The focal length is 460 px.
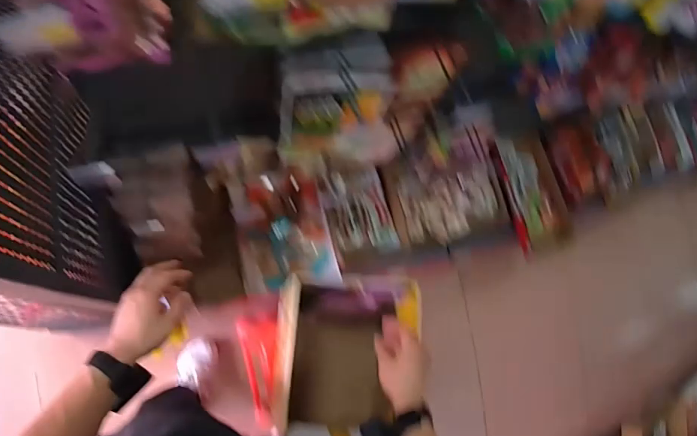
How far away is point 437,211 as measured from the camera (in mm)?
1521

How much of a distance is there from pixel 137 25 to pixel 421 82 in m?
0.532

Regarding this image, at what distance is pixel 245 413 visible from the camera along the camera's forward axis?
131.3cm

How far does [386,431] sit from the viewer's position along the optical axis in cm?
56.7

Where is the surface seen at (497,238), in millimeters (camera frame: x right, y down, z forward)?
(537, 80, 1586)

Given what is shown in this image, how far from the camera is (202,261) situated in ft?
3.987

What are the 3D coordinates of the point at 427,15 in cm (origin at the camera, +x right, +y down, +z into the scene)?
(14.6, -32.5, 70.8)

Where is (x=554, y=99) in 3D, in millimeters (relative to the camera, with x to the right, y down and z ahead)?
(524, -269, 1034)

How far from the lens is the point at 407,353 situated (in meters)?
0.640

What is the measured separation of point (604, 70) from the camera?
98.2 cm

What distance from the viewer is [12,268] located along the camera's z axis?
502 mm

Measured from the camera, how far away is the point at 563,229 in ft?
5.564

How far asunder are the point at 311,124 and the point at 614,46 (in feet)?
2.461

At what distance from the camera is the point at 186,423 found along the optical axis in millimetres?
553
